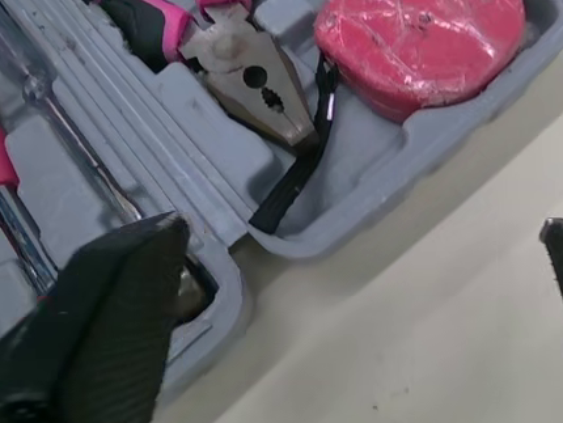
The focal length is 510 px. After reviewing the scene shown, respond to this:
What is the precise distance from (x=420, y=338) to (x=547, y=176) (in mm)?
58

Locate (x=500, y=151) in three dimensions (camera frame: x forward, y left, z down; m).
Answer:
(0.144, -0.064, -0.017)

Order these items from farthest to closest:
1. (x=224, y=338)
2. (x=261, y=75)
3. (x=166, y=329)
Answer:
(x=261, y=75), (x=224, y=338), (x=166, y=329)

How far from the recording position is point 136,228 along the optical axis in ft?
0.292

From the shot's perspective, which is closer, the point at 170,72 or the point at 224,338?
the point at 224,338

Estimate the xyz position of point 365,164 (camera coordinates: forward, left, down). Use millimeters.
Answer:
(153, -25, -14)

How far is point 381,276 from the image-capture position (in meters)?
0.144

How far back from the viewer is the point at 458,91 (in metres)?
0.136

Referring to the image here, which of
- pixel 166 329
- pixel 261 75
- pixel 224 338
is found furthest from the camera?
pixel 261 75

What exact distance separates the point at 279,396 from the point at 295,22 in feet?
0.371

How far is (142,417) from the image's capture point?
7.8 centimetres

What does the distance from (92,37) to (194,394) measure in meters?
0.120

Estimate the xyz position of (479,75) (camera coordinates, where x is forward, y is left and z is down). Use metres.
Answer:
(0.135, -0.054, -0.037)

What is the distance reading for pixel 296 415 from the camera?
5.46 inches

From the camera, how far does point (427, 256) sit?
0.142 meters

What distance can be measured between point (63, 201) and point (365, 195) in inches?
3.65

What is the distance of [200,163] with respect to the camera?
0.153m

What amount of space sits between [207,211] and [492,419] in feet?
0.307

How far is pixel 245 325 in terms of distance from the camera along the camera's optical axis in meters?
0.148

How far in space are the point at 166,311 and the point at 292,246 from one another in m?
0.052

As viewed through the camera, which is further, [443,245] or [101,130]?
[101,130]

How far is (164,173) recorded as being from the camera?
0.506 ft

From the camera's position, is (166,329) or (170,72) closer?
(166,329)
